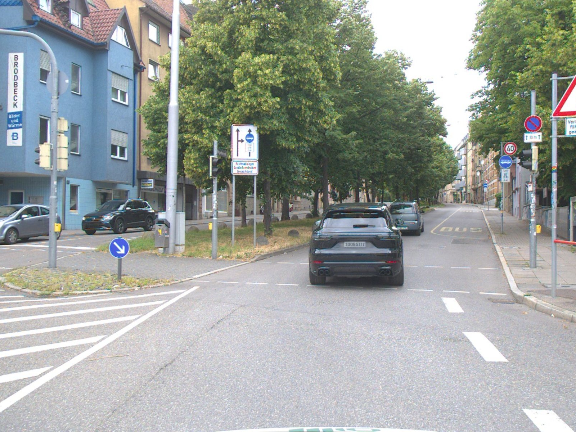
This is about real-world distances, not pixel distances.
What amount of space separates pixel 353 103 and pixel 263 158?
10321mm

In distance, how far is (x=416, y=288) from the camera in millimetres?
11579

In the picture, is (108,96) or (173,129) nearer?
(173,129)

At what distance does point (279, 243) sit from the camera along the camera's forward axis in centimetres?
2134

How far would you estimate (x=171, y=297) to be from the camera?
10.5 meters

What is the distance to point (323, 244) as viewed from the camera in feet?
37.0

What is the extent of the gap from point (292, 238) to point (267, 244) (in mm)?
2961

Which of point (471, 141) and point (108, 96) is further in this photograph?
point (108, 96)

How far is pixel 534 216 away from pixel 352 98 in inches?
529

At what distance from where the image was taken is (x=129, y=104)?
36531 mm

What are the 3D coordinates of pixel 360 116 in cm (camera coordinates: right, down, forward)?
(356, -463, 2832)

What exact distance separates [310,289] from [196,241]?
10.5 meters

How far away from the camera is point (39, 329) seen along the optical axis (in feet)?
25.4

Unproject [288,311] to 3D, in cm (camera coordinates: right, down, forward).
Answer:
(2, 143, 912)

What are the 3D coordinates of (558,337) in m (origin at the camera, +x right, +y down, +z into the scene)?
(3.42, 1.46, 7.26)

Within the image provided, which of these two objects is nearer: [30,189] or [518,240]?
[518,240]

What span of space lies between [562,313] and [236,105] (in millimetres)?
13662

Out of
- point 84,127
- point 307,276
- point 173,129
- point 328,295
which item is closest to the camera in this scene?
point 328,295

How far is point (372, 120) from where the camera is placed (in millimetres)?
28176

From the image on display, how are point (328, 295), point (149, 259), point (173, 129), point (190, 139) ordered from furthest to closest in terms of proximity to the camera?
1. point (190, 139)
2. point (173, 129)
3. point (149, 259)
4. point (328, 295)

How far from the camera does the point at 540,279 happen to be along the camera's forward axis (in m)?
12.6

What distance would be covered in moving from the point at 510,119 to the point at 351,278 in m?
19.6

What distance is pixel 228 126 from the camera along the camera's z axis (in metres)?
19.5
